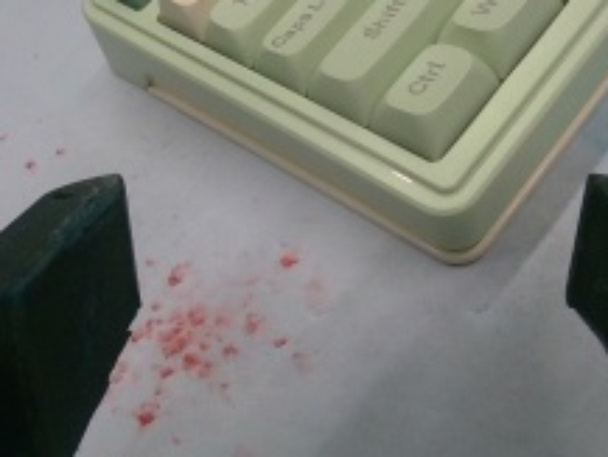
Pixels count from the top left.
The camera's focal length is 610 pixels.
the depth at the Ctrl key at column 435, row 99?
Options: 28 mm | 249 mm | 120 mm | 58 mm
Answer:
120 mm
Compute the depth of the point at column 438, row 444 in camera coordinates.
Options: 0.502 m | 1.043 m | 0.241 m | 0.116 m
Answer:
0.116 m
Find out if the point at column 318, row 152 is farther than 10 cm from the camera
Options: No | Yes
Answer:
Yes
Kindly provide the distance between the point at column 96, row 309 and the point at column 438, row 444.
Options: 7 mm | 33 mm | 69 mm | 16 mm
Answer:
69 mm
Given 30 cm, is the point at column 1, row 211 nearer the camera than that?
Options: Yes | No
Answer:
Yes
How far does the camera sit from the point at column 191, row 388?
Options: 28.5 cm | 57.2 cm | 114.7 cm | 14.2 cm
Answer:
14.2 cm
